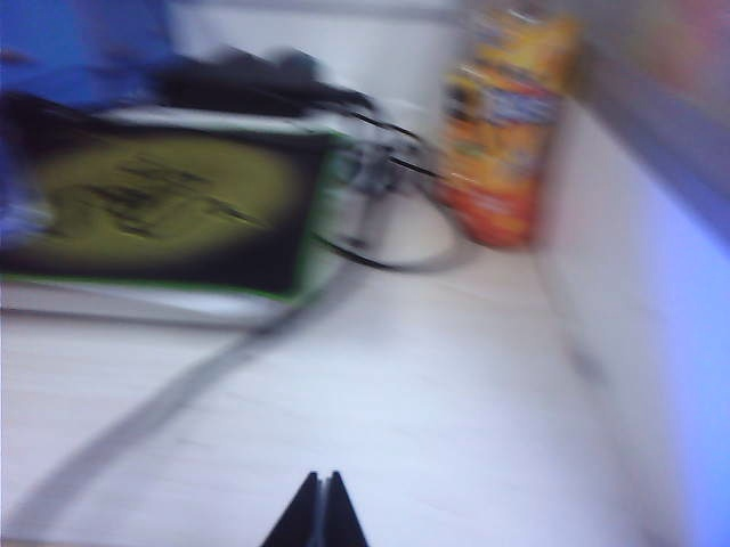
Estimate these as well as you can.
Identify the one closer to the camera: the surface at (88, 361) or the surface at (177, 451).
the surface at (177, 451)
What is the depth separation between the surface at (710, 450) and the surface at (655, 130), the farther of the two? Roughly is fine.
5 cm
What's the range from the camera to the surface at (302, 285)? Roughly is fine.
29 cm
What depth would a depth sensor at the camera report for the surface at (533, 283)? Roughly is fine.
41 cm
